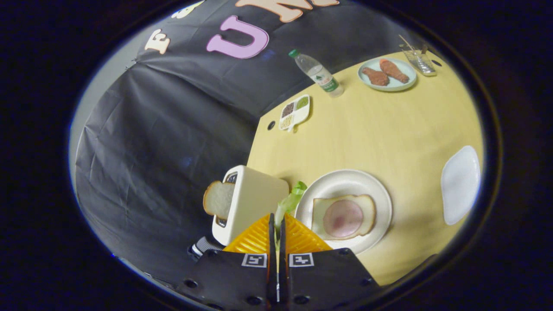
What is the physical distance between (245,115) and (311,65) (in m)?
0.652

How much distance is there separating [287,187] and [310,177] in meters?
0.070

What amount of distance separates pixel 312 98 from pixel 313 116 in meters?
0.130

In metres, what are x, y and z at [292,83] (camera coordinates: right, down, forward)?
(0.067, -0.482, 0.659)

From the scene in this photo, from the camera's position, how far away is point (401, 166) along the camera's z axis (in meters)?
0.199

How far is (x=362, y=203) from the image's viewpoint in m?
0.220

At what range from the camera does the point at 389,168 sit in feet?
0.723

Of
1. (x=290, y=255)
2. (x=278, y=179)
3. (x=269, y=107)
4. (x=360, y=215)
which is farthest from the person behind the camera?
(x=269, y=107)

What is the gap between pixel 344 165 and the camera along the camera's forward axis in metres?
0.305

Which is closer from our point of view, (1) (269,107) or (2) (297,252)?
(2) (297,252)

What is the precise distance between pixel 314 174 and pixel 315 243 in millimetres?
286

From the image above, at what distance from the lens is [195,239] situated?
2.118 feet

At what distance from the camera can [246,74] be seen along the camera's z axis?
0.611 m

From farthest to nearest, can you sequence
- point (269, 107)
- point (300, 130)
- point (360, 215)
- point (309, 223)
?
point (269, 107) → point (300, 130) → point (309, 223) → point (360, 215)

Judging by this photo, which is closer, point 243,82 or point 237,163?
point 243,82

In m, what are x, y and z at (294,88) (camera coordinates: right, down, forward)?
(0.078, -0.461, 0.689)

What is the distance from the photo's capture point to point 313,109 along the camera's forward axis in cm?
47.3

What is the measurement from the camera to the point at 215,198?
0.281m

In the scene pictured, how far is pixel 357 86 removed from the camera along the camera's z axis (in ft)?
1.151

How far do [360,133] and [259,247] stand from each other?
1.111 feet

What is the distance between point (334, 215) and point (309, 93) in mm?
556

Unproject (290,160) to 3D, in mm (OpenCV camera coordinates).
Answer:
(35, -4, 457)

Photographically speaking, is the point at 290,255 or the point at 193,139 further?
the point at 193,139
